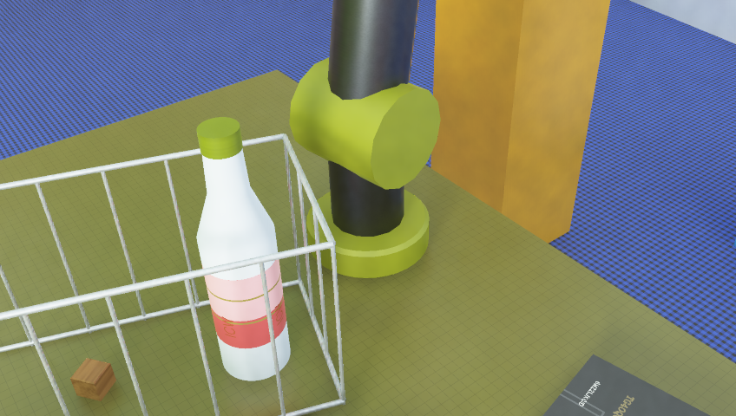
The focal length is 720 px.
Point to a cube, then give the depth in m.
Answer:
[93, 379], 0.592 m

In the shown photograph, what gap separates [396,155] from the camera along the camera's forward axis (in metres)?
0.649

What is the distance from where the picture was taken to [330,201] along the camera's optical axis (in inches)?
30.17

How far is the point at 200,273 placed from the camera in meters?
0.472

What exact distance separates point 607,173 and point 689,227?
28.1 cm

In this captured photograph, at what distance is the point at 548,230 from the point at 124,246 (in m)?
1.256

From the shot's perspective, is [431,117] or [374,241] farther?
[374,241]

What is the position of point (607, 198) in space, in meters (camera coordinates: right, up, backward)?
(0.624, 0.026, -1.885)

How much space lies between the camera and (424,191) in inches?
33.01

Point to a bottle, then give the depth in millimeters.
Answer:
(233, 240), 532 millimeters

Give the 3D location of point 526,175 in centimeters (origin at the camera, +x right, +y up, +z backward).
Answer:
(33.7, 6.9, -153.8)

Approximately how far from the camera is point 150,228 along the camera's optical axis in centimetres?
79.4

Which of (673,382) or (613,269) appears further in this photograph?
(613,269)

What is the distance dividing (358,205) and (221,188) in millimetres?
203

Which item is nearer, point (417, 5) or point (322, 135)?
point (417, 5)

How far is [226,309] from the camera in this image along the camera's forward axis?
0.569 metres

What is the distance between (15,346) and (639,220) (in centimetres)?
152.7

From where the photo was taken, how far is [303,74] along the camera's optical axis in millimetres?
2527

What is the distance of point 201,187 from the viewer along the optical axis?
0.856 meters
